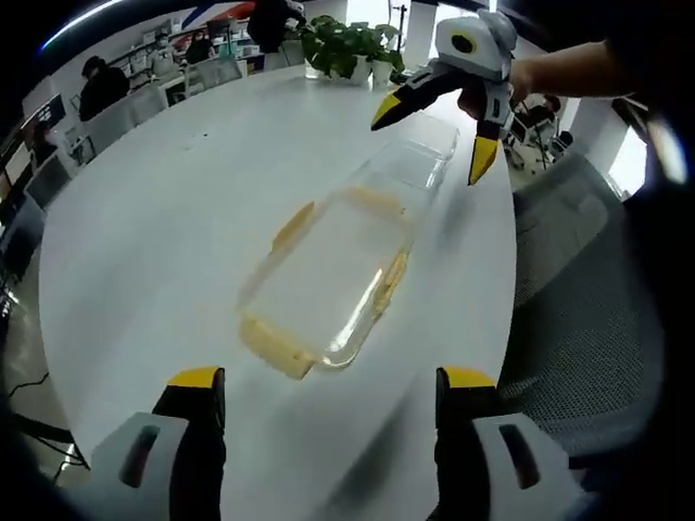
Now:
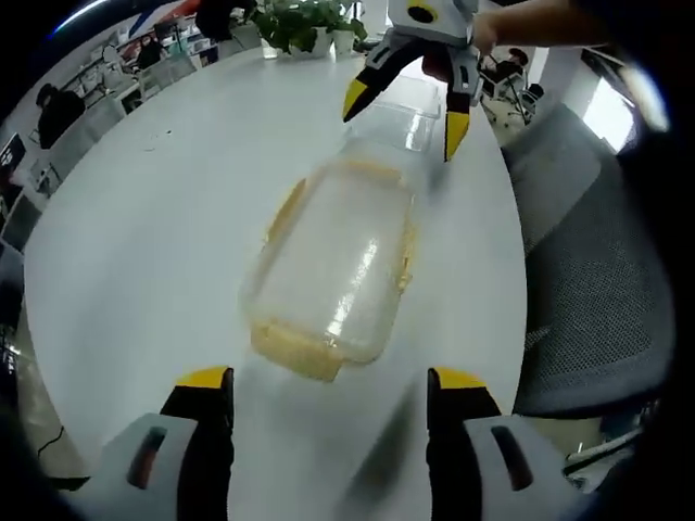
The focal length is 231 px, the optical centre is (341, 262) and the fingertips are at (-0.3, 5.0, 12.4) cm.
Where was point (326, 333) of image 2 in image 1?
[305, 336]
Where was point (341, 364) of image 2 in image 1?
[312, 364]
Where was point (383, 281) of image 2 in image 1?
[364, 302]
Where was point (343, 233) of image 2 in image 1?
[339, 256]
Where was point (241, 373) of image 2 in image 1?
[230, 365]
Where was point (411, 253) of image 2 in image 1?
[395, 281]
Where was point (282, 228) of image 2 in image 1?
[287, 243]
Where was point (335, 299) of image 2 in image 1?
[319, 312]
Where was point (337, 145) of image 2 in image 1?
[352, 175]
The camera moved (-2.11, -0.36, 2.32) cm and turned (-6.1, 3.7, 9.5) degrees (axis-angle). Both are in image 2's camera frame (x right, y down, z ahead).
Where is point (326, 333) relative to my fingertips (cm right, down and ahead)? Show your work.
Same point in image 1: (305, 336)
Lens distortion: small
With the camera's turn undone = (305, 336) rotated by (6.1, -3.7, -9.5) degrees = (301, 316)
Parallax in x = 301 - 326 = -25 px
Pixels from centre = 301 - 341 = -40 px
Depth = (focal length * move right - pixels from centre * move ahead) / parallax = (231 * (-2.11) - (-40) * 2.32) / (-25) = (-487.41 - (-92.8)) / (-25) = -394.61 / (-25) = 15.8 cm
Right of the camera ~ -1.1 cm
Down from the camera ~ 5.0 cm
From the fingertips = (right, down, depth) - fingertips = (-1.1, 5.0, 15.8) - (-0.3, 5.0, 12.4) = (-0.8, 0.0, 3.4) cm
Between the fingers? no
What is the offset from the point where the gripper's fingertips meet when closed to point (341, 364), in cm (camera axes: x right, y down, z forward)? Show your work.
Same point in image 1: (312, 364)
Lens distortion: small
With the camera's turn undone = (312, 364) rotated by (6.1, -3.7, -9.5) degrees = (313, 341)
Parallax in x = 313 - 341 = -28 px
Pixels from centre = 313 - 341 = -28 px
Depth = (focal length * move right - pixels from centre * move ahead) / parallax = (231 * (-2.11) - (-28) * 2.32) / (-28) = (-487.41 - (-64.96)) / (-28) = -422.45 / (-28) = 15.1 cm
Right of the camera ~ 0.0 cm
Down from the camera ~ 7.1 cm
From the fingertips = (right, down, depth) - fingertips = (0.0, 7.1, 15.1) - (-0.3, 5.0, 12.4) = (0.3, 2.1, 2.7) cm
Between the fingers? no
